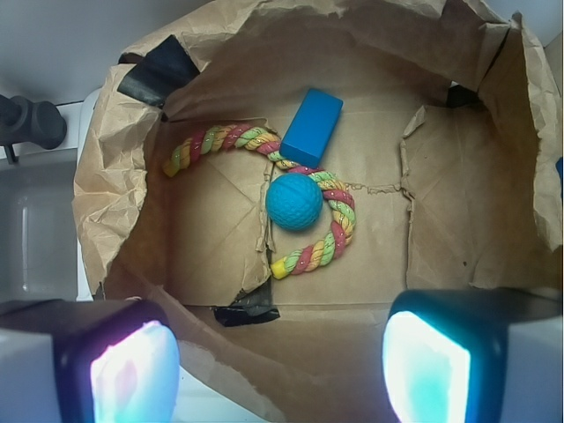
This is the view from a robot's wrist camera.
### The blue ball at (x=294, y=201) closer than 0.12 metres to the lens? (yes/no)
No

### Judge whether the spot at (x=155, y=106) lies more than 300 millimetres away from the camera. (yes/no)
No

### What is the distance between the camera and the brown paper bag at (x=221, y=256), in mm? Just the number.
230

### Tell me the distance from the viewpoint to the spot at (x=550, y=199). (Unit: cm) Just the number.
11.6

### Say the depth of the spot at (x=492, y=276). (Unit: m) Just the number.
0.203

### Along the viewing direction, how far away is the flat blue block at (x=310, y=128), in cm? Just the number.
21.1

